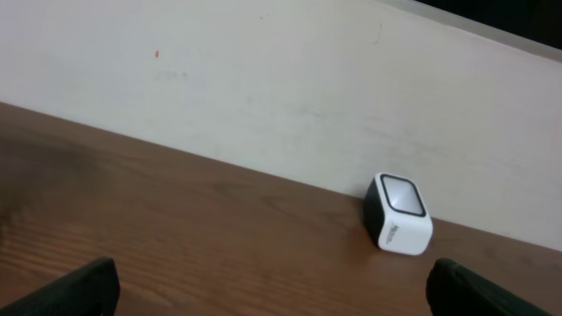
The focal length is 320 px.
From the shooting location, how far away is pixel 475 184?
65.4cm

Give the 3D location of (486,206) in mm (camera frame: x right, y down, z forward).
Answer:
(425, 101, 675)

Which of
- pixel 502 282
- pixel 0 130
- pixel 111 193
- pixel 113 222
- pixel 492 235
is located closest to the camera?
pixel 113 222

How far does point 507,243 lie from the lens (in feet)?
2.24

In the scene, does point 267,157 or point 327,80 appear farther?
point 267,157

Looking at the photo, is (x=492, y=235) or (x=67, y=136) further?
(x=492, y=235)

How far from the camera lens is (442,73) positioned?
56.0 cm

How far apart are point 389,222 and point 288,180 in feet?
0.70

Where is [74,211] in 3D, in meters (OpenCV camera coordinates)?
(-0.255, 0.066, 0.389)

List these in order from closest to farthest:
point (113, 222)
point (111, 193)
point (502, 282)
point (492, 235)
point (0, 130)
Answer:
point (113, 222) < point (111, 193) < point (0, 130) < point (502, 282) < point (492, 235)

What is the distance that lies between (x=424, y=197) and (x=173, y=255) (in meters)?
0.51

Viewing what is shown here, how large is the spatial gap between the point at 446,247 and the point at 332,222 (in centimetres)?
22.5

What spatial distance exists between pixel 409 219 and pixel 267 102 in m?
0.30

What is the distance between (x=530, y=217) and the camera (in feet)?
2.26

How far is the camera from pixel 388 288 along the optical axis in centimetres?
44.0

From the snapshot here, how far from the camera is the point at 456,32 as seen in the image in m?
0.53

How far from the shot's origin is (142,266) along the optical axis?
13.70 inches

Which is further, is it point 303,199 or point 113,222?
point 303,199

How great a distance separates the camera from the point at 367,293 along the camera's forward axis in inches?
16.49

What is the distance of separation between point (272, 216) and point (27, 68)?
0.50m

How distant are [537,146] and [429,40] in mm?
308

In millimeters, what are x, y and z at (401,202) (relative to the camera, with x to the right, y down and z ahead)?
(195, 73, 532)

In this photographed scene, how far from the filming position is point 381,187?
0.54 meters
